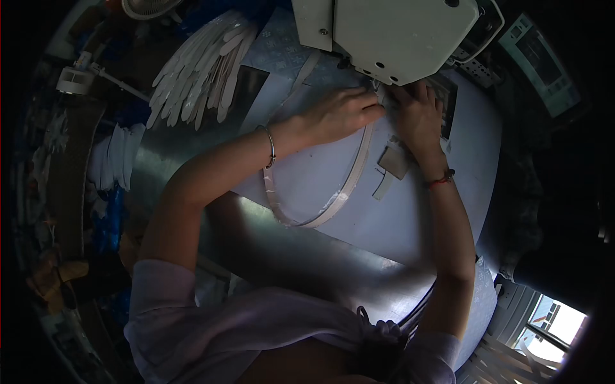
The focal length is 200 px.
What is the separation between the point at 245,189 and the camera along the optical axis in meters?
0.306

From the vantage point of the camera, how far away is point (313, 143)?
278 millimetres

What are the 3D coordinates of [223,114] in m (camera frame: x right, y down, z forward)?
(-0.162, -0.140, 0.316)

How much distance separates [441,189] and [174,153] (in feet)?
1.591

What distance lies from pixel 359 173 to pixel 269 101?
0.652 ft

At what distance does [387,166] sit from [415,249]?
0.157 meters

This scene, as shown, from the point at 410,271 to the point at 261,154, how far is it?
32.7 cm

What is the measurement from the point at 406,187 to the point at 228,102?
347mm

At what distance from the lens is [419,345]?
17.8 centimetres

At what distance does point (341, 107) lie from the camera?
237 mm

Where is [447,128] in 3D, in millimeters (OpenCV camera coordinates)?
(252, -116, 290)

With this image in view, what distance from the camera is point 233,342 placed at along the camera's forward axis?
14.9 centimetres

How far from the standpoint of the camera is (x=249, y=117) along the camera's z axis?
30.9 cm

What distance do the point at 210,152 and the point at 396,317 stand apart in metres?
0.438

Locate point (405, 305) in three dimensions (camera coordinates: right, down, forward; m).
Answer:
(0.181, 0.222, 0.306)

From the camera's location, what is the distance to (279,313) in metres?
0.209

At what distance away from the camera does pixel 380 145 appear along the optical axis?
0.306 m

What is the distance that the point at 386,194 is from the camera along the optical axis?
303mm
